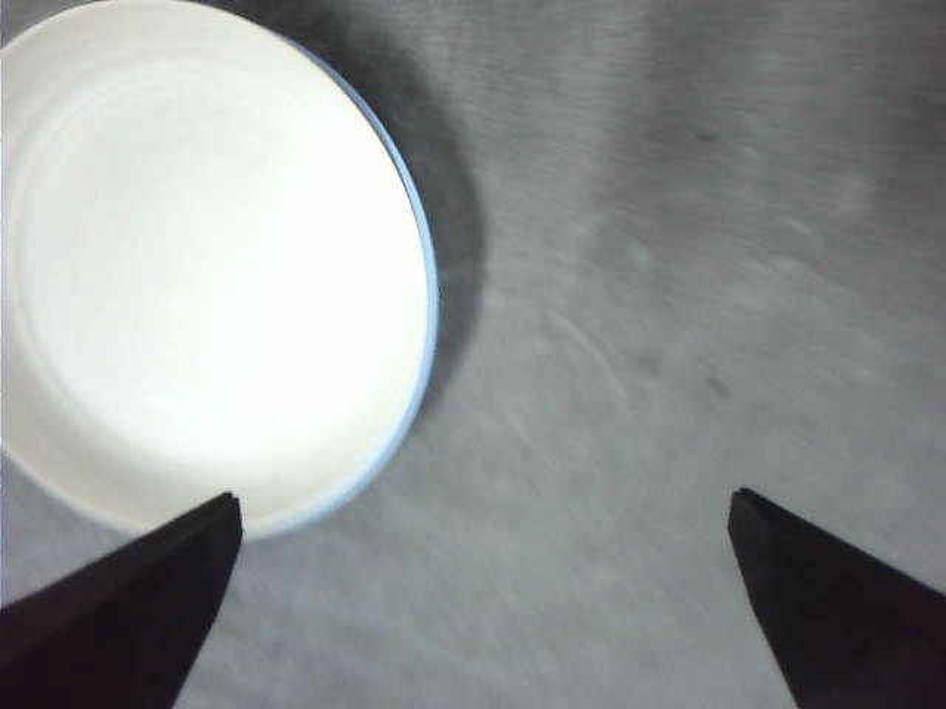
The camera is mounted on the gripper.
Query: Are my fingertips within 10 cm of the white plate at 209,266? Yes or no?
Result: no
